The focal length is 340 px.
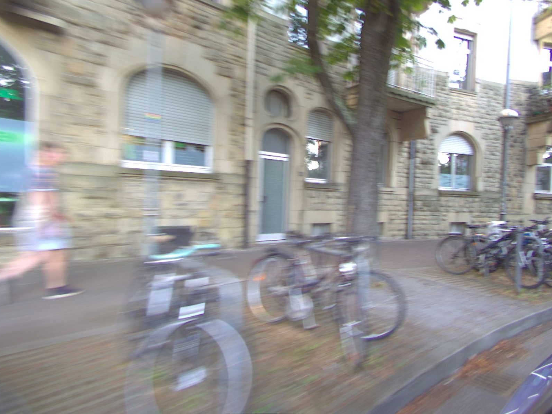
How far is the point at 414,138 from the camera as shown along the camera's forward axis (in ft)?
37.9

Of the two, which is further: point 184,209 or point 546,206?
point 546,206

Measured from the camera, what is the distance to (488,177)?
12777 millimetres

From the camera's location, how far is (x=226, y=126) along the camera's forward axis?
7732mm

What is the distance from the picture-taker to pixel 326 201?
32.0 feet

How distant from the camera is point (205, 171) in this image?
7.30 metres

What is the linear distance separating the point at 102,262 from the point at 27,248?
1977 mm

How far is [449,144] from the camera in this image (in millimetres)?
12320

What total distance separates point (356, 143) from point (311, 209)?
4.02 m

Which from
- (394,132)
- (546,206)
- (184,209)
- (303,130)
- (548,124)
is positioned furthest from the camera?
(546,206)

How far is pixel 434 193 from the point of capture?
11805 millimetres

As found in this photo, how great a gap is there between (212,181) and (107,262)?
2642mm

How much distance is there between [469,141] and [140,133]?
37.7 ft

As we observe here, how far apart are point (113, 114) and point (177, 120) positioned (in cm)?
133

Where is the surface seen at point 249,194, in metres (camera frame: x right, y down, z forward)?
(-0.63, -0.30, 8.17)

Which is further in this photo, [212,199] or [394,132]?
[394,132]

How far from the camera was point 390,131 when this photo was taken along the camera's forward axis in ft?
36.9

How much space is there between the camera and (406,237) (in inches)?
457

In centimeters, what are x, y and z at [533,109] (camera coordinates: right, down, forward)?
(986, -362, 1338)

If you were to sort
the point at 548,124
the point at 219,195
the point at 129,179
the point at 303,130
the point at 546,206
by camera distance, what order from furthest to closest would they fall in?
the point at 546,206 → the point at 548,124 → the point at 303,130 → the point at 219,195 → the point at 129,179

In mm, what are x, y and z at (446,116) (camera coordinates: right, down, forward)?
(5858, -3007, 11936)

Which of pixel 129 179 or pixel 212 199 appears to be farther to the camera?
pixel 212 199

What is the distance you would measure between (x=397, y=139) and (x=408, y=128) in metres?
0.47
